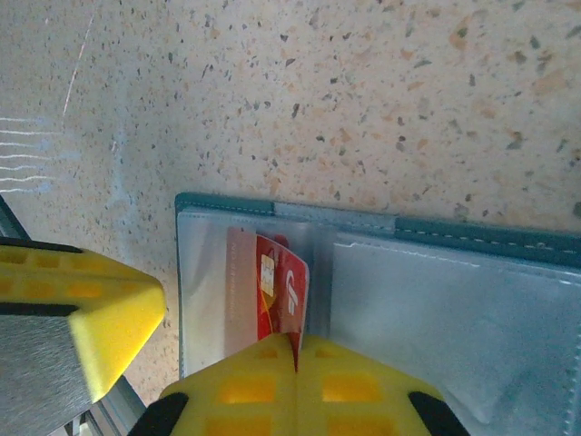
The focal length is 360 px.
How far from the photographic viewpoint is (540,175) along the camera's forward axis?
0.069m

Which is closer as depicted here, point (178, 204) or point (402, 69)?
point (402, 69)

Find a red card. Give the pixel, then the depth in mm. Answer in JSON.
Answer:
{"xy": [290, 301], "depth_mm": 93}

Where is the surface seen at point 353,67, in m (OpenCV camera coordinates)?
(0.016, -0.040, 0.092)

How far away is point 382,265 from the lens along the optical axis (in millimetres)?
91

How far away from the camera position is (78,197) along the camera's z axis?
23.8 cm

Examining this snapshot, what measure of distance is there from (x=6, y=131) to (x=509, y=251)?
1.420 feet

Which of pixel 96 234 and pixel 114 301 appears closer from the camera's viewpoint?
pixel 114 301

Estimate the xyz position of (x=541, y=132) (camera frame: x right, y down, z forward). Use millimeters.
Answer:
(48, -17, 68)

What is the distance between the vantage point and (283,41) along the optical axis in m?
0.106

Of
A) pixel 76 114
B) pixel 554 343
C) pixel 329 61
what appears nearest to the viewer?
pixel 554 343

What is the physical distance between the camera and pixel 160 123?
157mm

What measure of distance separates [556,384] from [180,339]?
13.9 cm

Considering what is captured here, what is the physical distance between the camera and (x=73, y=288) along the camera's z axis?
0.116 m

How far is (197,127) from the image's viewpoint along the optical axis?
0.458ft

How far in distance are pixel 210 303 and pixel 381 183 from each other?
0.084 metres

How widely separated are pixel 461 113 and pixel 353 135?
0.027 meters

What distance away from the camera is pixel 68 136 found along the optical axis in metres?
0.236
